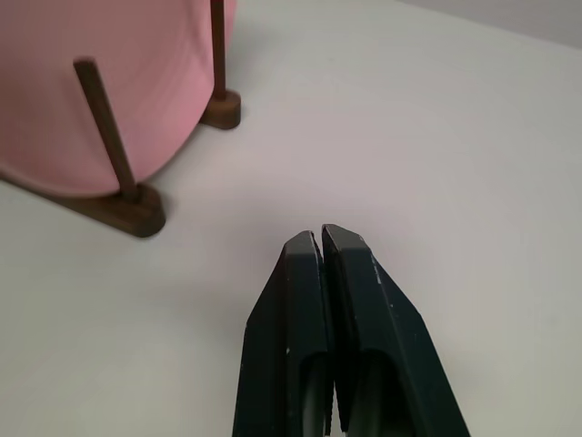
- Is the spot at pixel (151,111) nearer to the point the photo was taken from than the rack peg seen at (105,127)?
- Nope.
